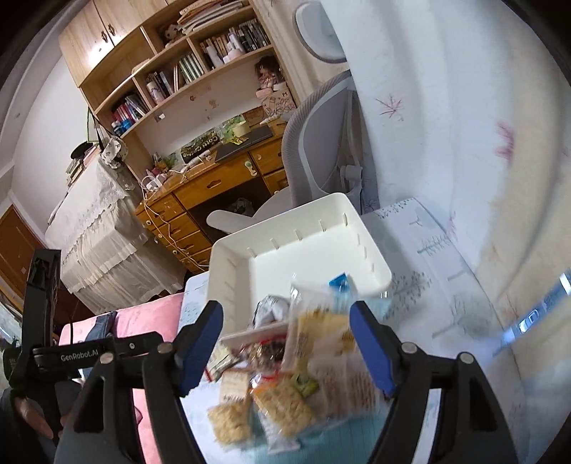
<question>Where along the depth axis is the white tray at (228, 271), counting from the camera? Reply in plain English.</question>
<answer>The scene depth at the white tray at (228, 271) is 50.7cm.</answer>
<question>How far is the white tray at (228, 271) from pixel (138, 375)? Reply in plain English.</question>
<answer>Measured in 3D, the distance from the white tray at (228, 271) to pixel (138, 375) is 45.1cm.</answer>
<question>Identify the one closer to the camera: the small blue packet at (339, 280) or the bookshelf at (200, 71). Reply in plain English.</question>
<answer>When the small blue packet at (339, 280) and the bookshelf at (200, 71) are compared by distance to the camera, the closer is the small blue packet.</answer>
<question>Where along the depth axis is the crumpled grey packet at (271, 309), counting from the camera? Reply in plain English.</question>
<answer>In camera coordinates, the crumpled grey packet at (271, 309) has a depth of 34.9cm.</answer>
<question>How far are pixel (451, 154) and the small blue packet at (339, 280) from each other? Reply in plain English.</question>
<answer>A string stretched from pixel (451, 154) to the small blue packet at (339, 280) would measure 31.8cm.</answer>
